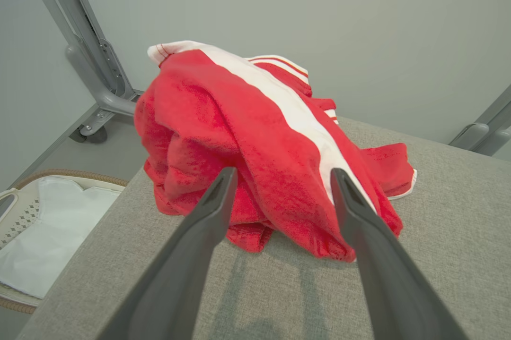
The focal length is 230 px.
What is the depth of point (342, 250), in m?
0.144
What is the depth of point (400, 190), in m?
0.213
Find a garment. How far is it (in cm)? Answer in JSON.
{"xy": [257, 146], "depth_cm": 11.9}
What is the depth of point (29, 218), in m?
0.453
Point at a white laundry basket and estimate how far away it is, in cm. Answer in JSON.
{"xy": [24, 223], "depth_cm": 44.7}
